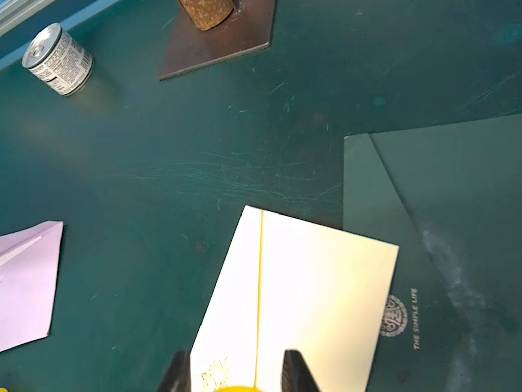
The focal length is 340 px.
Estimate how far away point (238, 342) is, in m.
0.227
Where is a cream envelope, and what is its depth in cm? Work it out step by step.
Location: (305, 276)
Edges: (209, 302), (375, 346)
Size in pixels = √((375 − 209)² + (346 − 302)²) = 172 px
Physical size ≈ 11.2 cm
Distance from the camera = focal length × physical size / size in pixels = 340 × 11.2 / 172 = 22.1 cm
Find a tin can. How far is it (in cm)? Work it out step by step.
Location: (58, 61)
Edges: (34, 38), (82, 84)
Size in pixels = √((82 − 34)² + (84 − 38)²) = 66 px
Physical size ≈ 9.3 cm
Distance from the camera = focal length × physical size / size in pixels = 340 × 9.3 / 66 = 47.9 cm
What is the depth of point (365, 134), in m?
0.249
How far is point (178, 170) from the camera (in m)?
0.328
